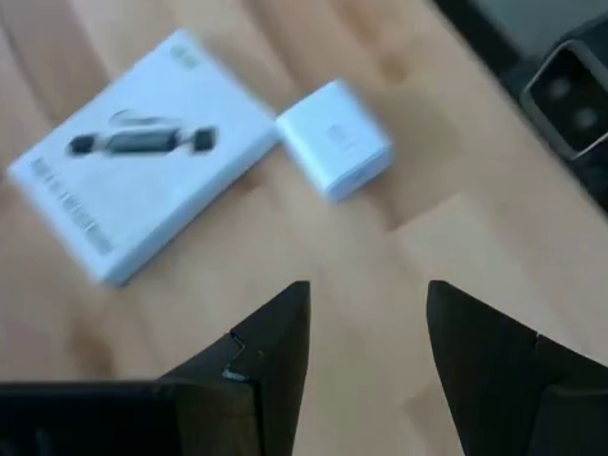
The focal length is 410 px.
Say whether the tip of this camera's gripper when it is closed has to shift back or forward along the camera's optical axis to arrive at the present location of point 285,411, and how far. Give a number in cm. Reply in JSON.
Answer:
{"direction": "back", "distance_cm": 3.5}

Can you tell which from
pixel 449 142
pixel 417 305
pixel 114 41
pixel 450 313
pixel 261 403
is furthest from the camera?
pixel 114 41

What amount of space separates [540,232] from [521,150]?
46 millimetres

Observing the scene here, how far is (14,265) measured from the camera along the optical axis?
0.233 m

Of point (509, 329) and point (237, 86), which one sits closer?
point (509, 329)

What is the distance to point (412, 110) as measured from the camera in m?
0.227

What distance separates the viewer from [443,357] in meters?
0.092

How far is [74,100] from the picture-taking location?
0.260 metres

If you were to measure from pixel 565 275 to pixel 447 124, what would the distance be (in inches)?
3.92

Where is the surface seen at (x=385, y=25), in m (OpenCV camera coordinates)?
(0.050, -0.123, 0.245)

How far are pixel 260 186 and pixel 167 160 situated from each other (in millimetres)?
49

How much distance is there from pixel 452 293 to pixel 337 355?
0.375ft

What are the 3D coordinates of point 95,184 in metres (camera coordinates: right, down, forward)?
(-0.106, -0.022, 0.218)

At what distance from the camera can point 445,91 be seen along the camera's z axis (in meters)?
0.228

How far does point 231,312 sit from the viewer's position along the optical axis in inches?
8.25

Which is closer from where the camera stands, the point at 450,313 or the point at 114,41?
the point at 450,313

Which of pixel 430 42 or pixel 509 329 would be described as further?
pixel 430 42

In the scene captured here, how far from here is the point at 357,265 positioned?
0.207m

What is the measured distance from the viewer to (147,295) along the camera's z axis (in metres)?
0.218

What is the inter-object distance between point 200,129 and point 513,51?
0.601 ft

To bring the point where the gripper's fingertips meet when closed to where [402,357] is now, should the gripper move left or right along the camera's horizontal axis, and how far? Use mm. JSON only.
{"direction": "right", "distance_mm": 27}

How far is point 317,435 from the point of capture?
188 millimetres

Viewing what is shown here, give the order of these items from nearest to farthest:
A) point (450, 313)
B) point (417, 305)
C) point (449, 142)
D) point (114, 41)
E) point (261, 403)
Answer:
point (261, 403) → point (450, 313) → point (417, 305) → point (449, 142) → point (114, 41)

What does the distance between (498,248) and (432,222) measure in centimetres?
3.5

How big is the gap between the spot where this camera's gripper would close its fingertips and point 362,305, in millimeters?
95

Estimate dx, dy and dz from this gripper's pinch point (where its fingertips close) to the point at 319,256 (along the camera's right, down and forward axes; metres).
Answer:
(-0.011, -0.005, 0.103)

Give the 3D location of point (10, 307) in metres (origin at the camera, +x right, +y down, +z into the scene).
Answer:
(-0.153, 0.042, 0.227)
